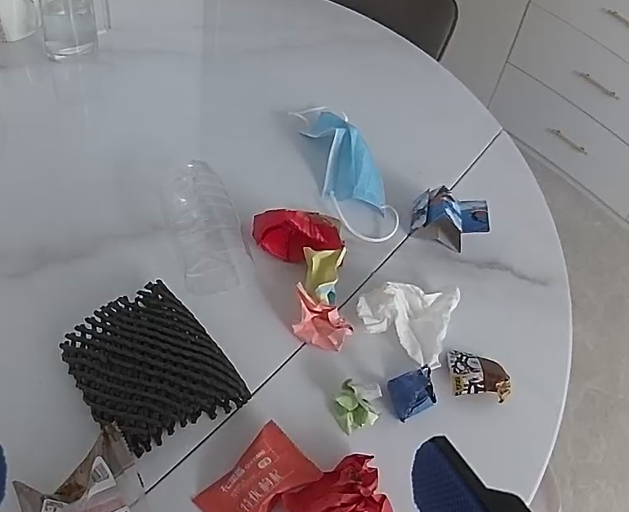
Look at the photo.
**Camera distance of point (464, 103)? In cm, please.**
73.7 centimetres from the camera.

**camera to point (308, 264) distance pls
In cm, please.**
Roughly 44.7 centimetres.

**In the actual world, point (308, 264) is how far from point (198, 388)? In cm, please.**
Somewhere around 15.5 centimetres.

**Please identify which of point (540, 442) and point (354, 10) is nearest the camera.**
Point (540, 442) sits closer.

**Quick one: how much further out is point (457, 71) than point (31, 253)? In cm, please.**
Roughly 166.6 centimetres.

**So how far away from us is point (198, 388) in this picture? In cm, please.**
I'd say 34.5 centimetres.

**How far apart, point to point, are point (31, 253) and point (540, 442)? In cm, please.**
Just about 50.5 centimetres.

